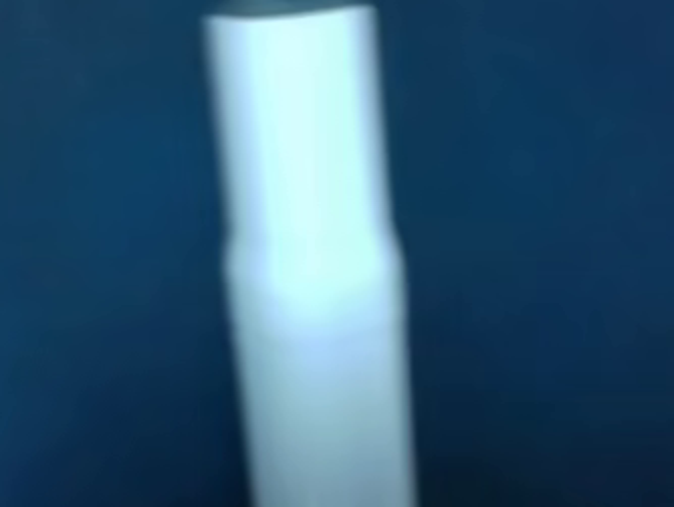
* **the point at (11,55) z-depth:** 12.8 cm
* **the point at (606,77) range from camera:** 14.9 cm
* **lens-to-point at (672,102) distance:** 15.2 cm
* **the point at (118,409) depth:** 14.1 cm
* **the point at (630,415) camera range:** 16.1 cm
* **sensor-to-point at (111,174) distance:** 13.4 cm
* **the point at (166,247) z-depth:** 13.8 cm
